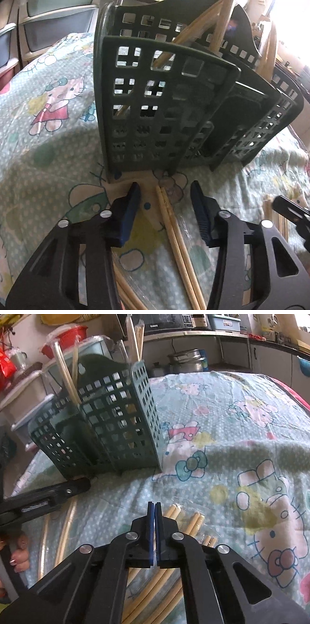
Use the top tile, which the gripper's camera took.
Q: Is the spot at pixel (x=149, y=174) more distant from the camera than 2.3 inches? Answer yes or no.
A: yes
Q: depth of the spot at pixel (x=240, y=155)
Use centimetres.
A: 14.6 centimetres
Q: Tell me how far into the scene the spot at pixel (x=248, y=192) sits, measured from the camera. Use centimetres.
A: 14.4 centimetres
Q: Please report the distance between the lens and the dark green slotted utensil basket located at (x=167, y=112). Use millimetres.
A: 75 millimetres
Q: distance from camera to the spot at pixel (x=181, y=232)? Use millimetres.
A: 105 millimetres
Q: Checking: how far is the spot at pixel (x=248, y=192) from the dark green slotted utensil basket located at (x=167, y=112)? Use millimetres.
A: 141 millimetres
